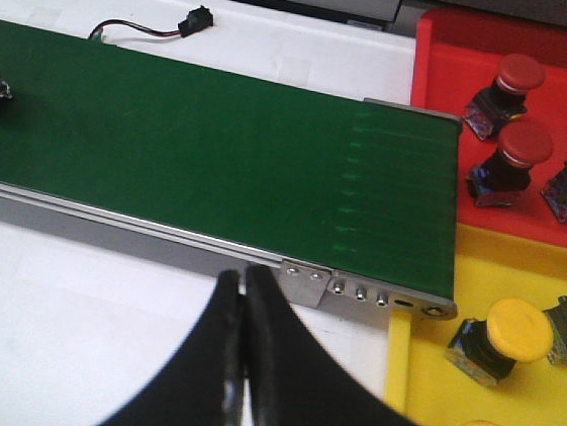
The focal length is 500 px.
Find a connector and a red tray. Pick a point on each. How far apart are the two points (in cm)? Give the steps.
Connector: at (199, 18), depth: about 53.8 cm
Red tray: at (462, 44), depth: about 53.0 cm
Difference in the image plane: about 28.0 cm
Depth difference = 53.8 - 53.0 = 0.8 cm
Straight-line distance = sqrt(difference in the image plane^2 + depth difference^2) = sqrt(28.0^2 + 0.8^2) = 28.0 cm
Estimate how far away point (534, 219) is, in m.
0.421
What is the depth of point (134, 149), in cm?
36.8
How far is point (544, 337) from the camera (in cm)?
29.4
